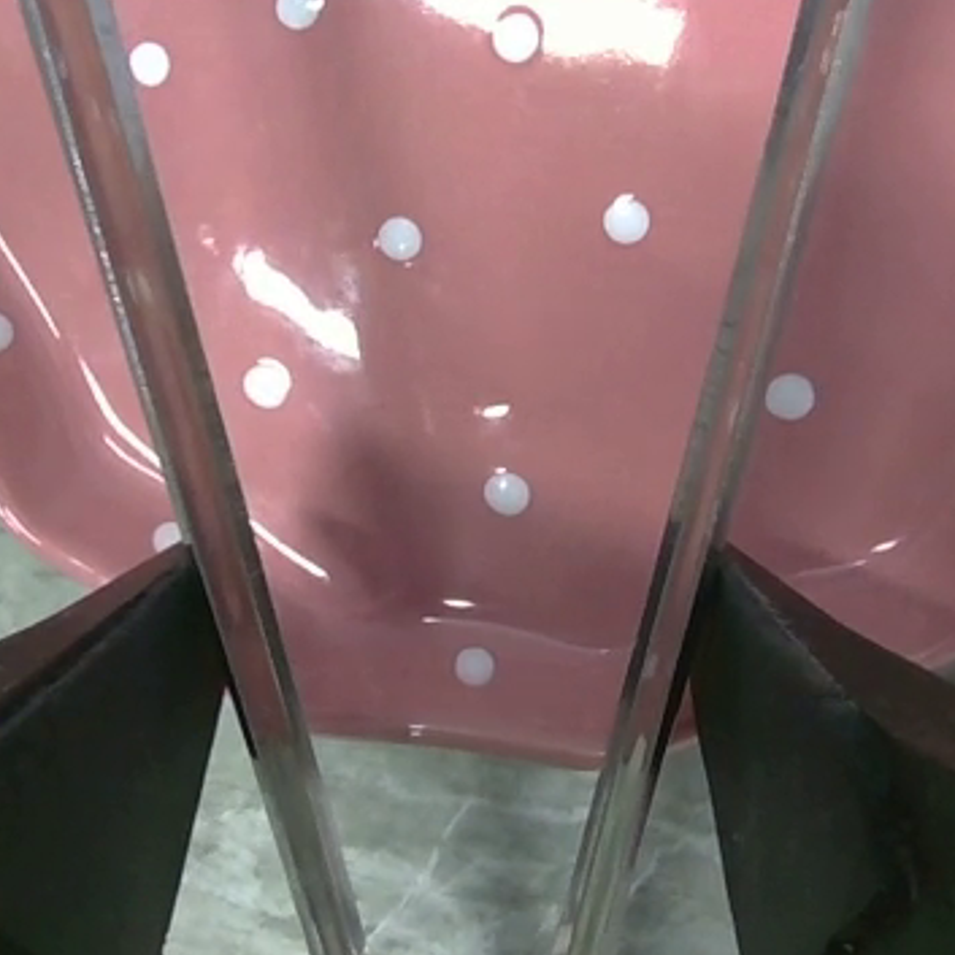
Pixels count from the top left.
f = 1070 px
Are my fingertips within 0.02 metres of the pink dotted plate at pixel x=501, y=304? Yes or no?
no
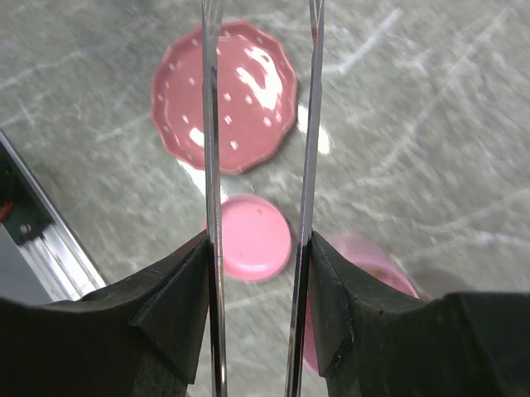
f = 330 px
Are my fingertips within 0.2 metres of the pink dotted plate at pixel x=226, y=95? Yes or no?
no
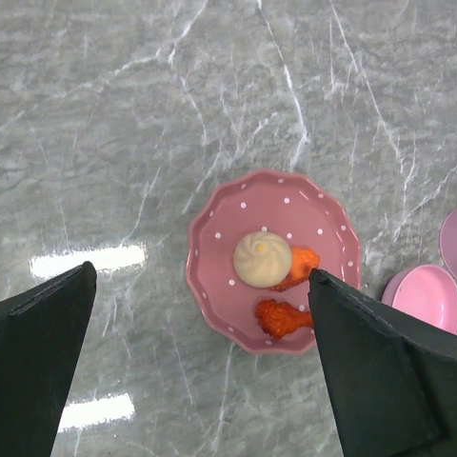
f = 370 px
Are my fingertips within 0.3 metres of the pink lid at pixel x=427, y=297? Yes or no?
no
